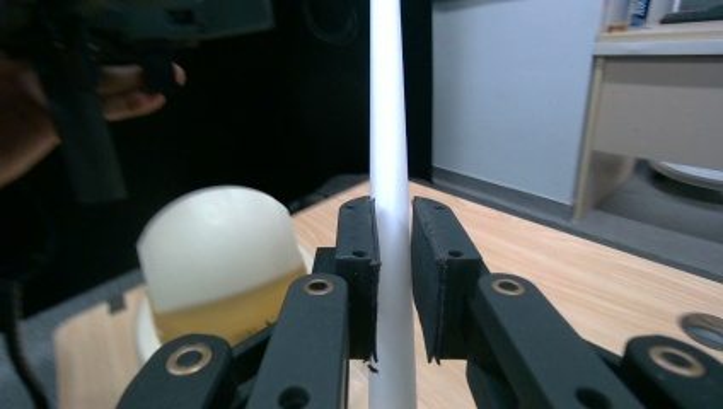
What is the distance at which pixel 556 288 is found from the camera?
428 millimetres

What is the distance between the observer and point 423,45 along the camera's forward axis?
1.531m

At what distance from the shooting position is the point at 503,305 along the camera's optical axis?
63mm

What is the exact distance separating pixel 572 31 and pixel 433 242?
1.532m

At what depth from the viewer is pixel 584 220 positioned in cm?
155.2

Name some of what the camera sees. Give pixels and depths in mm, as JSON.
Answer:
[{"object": "rod", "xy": [387, 128], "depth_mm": 100}]

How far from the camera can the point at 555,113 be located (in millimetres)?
1440

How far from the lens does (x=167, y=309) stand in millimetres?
208

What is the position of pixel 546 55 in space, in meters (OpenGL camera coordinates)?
(0.692, 0.554, -1.372)

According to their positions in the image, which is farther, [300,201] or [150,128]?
[300,201]

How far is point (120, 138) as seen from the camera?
3.867ft

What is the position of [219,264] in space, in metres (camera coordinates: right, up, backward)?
(-0.079, -0.034, -0.207)

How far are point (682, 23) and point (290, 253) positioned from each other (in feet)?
5.480

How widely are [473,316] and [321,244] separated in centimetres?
51.4

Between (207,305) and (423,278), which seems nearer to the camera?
(423,278)

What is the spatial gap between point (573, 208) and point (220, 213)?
164.9 cm

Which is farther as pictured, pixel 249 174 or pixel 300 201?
pixel 300 201

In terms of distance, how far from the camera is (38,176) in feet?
3.547
